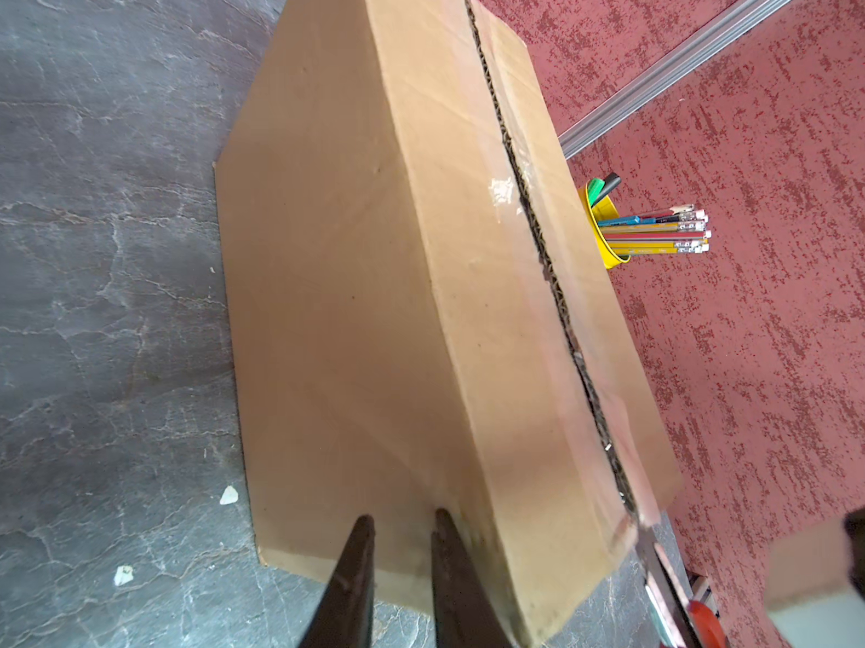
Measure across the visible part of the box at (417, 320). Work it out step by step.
Physical size: about 19.7 cm
Opposite edges: (233, 342), (615, 298)
Apparent size = sqrt((615 - 233)^2 + (342 - 298)^2) = 385 px
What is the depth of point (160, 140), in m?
0.23
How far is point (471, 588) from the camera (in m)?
0.07
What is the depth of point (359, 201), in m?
0.12
